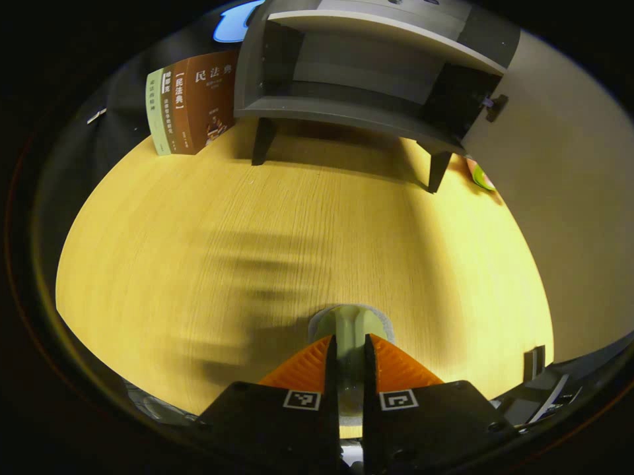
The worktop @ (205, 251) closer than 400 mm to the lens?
yes
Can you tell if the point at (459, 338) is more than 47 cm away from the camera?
no
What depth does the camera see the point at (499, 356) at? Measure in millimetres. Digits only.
173
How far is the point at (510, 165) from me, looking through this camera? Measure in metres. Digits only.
0.153
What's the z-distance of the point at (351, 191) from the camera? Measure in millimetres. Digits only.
332
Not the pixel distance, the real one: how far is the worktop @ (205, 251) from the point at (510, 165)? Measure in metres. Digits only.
0.393
